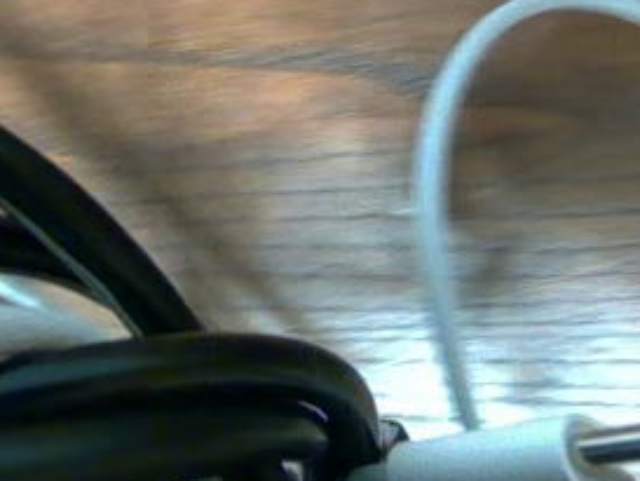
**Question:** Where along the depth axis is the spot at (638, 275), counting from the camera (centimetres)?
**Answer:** 13.1 cm

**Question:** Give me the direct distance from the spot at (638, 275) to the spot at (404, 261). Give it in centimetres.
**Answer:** 4.1 cm

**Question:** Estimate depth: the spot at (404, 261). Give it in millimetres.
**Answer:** 144 mm

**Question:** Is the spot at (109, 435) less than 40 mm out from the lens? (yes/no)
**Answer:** No

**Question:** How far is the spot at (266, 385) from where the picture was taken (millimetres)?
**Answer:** 78 mm

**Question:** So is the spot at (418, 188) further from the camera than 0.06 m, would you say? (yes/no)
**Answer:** Yes

